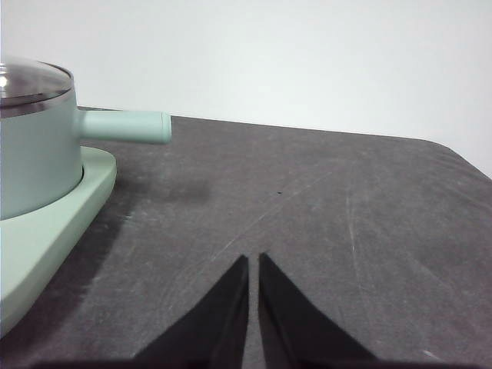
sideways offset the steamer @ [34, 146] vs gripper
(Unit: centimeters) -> 16.6 cm to the left
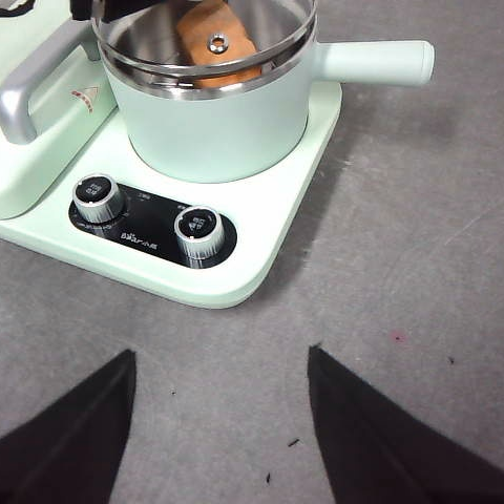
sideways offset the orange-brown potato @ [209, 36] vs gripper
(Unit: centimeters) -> 0.7 cm to the left
